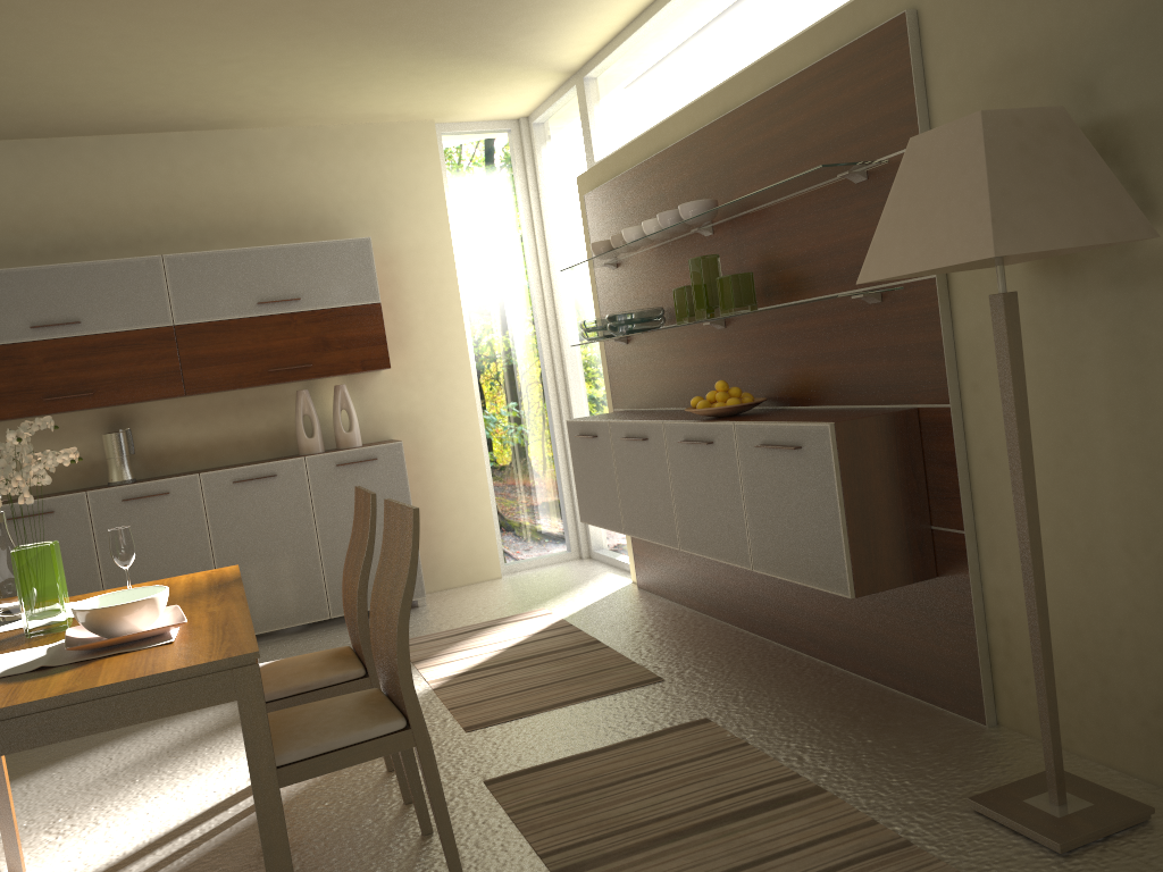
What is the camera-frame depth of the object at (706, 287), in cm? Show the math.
Opposite edges: (704, 255), (710, 318)
Real size across the line of sight ≈ 26.0 cm
Size in the image = √((710 - 704)² + (318 - 255)²) = 63 px
Focal length ≈ 1010 px
Distance from the camera = focal length · real size / size in the image = 1010 · 26.0 / 63 = 416.8 cm
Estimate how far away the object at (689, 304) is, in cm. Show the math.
Opposite edges: (688, 284), (688, 322)
Real size across the line of sight ≈ 16.2 cm
Size in the image = 322 - 284 = 38 px
Distance from the camera = focal length · real size / size in the image = 1010 · 16.2 / 38 = 430.6 cm
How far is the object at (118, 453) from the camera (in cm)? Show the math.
Opposite edges: (117, 430), (124, 482)
Real size across the line of sight ≈ 29.4 cm
Size in the image = √((124 - 117)² + (482 - 430)²) = 52 px
Distance from the camera = focal length · real size / size in the image = 1010 · 29.4 / 52 = 571.0 cm
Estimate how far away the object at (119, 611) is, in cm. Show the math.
Opposite edges: (73, 612), (169, 591)
Real size across the line of sight ≈ 25.4 cm
Size in the image = √((169 - 73)² + (612 - 591)²) = 98 px
Distance from the camera = focal length · real size / size in the image = 1010 · 25.4 / 98 = 261.8 cm
